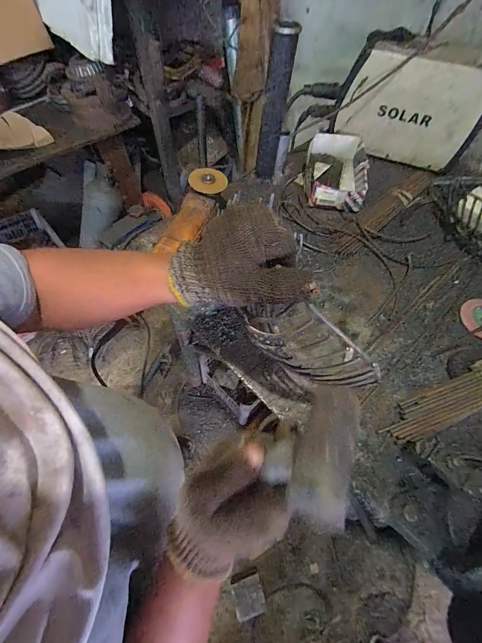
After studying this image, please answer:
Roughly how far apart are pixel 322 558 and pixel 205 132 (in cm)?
185.3

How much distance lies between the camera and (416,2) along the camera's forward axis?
72.4cm

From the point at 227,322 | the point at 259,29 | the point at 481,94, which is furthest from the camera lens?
the point at 259,29

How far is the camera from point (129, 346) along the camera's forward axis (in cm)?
144.5

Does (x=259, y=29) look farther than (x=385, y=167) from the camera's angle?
Yes

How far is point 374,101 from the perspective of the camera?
0.705 m

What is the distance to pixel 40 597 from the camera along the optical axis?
16.8cm

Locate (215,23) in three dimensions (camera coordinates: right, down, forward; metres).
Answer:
(-0.101, -1.155, 1.103)

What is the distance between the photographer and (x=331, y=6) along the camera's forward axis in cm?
86.7

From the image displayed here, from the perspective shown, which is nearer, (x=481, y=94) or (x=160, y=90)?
(x=481, y=94)

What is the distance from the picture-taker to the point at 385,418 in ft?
1.507

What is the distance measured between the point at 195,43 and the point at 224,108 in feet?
0.939

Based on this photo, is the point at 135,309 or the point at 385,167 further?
the point at 385,167

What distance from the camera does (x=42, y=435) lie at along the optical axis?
0.206 meters

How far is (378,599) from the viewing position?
99.4 cm

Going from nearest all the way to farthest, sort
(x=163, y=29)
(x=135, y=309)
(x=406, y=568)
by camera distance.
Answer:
(x=135, y=309)
(x=406, y=568)
(x=163, y=29)

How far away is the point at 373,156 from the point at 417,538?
89.0cm

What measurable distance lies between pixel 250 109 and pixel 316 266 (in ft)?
2.690

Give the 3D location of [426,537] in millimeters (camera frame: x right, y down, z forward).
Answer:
(239, 278, 367)

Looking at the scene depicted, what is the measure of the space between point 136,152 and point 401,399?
1.611 metres

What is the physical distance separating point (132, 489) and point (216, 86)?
4.851ft

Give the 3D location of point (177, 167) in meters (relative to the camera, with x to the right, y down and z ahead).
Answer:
(-0.334, -0.808, 1.497)

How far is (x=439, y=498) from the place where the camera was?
378 millimetres
